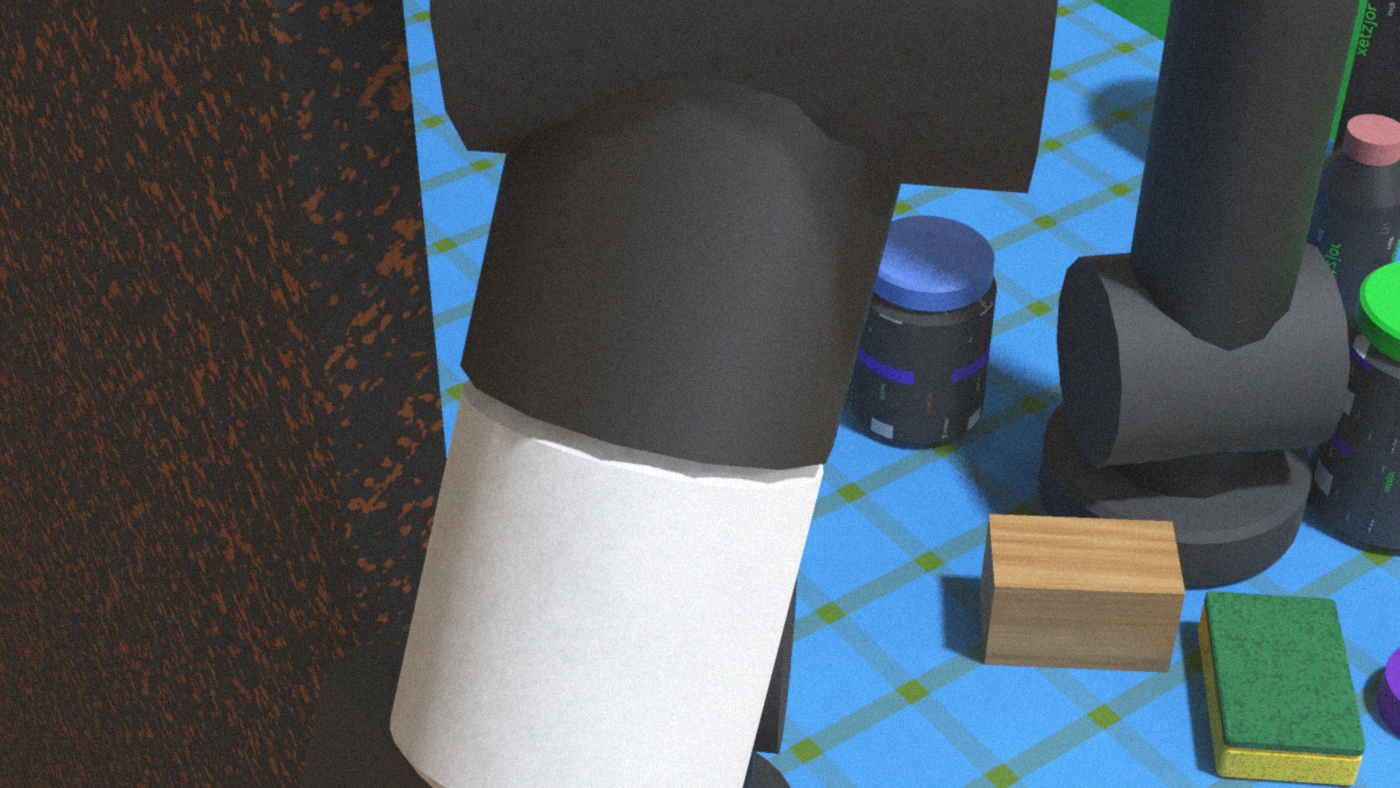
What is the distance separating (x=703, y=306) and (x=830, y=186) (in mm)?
22

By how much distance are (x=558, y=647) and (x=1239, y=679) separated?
0.680m

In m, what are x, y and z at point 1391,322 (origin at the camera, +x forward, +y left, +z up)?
(0.934, -0.310, 0.032)

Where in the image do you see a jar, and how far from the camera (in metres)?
[926, 333], 1.005 metres

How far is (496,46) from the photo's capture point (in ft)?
0.846

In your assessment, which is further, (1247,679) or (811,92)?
(1247,679)

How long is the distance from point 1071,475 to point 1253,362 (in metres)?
0.109

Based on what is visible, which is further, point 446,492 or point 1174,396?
point 1174,396

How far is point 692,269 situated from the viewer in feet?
0.861

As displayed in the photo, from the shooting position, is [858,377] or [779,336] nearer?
[779,336]

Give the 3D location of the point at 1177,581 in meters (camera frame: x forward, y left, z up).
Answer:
(0.912, -0.209, -0.082)

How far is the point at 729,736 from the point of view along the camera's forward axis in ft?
0.943

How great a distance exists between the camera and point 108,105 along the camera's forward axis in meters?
0.374

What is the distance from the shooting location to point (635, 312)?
0.264 meters

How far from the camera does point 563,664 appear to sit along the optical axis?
0.274 m

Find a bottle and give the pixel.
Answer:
[1359,204]

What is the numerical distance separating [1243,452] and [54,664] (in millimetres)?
548

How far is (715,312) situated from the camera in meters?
0.264

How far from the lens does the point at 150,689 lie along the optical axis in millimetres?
551
